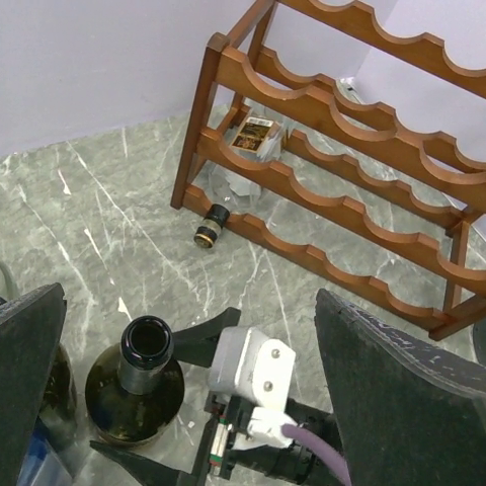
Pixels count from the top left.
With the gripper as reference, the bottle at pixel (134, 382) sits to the left.
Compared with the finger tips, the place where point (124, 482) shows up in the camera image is lower.
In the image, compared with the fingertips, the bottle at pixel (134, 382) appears lower.
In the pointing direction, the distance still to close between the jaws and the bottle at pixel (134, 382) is 2 cm.
